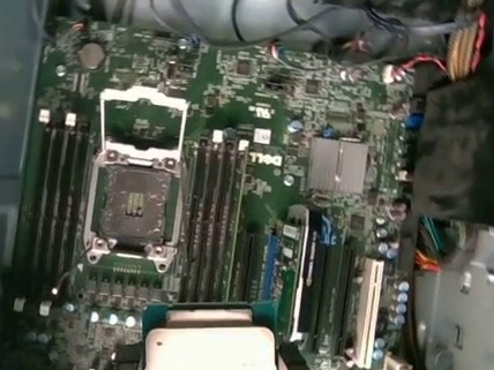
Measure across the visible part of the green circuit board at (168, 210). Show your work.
Real size ≈ 28.9 cm
Opposite edges: (23, 193), (376, 236)
Size in the image = √((376 − 23)² + (236 − 193)²) = 356 px
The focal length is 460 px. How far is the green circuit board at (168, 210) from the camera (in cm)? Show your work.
Distance = focal length × real size / size in the image = 460 × 28.9 / 356 = 37.3 cm
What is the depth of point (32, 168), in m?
0.37
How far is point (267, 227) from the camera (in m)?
0.37
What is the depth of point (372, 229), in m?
0.38
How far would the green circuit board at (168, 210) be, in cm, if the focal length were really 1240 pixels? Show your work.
Distance = focal length × real size / size in the image = 1240 × 28.9 / 356 = 100.7 cm
